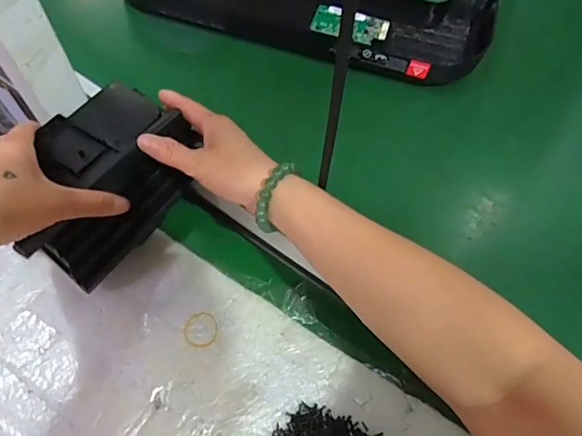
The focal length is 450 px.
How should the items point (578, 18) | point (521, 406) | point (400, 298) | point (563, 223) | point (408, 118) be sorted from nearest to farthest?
1. point (521, 406)
2. point (400, 298)
3. point (563, 223)
4. point (408, 118)
5. point (578, 18)

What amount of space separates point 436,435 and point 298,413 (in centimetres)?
11.5

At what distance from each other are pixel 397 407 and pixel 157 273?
247 mm

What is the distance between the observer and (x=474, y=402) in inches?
11.06

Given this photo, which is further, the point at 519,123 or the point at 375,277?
the point at 519,123

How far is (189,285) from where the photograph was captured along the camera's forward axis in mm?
422

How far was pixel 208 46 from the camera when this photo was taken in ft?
1.81

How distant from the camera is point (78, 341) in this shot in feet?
1.28

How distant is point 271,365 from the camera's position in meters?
0.39

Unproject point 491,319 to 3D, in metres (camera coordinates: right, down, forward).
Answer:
(0.121, 0.062, 0.276)

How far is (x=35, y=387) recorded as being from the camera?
369mm

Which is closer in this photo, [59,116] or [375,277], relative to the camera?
[375,277]

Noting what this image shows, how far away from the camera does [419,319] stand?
30.0 centimetres

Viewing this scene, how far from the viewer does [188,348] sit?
391 millimetres

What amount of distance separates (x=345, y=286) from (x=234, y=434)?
15.5 centimetres

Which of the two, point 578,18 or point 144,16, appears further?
point 578,18

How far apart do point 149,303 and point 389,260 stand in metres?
0.23

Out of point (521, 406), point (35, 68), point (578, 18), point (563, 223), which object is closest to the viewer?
point (521, 406)

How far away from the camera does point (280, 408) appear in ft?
1.23

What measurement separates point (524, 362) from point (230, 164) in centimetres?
23.8

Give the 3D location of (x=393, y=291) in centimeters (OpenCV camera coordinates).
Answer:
(7.0, 5.0, 31.1)

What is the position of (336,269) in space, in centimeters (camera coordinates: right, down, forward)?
(3.4, 3.8, 33.4)

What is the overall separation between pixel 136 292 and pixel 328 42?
36.8 centimetres
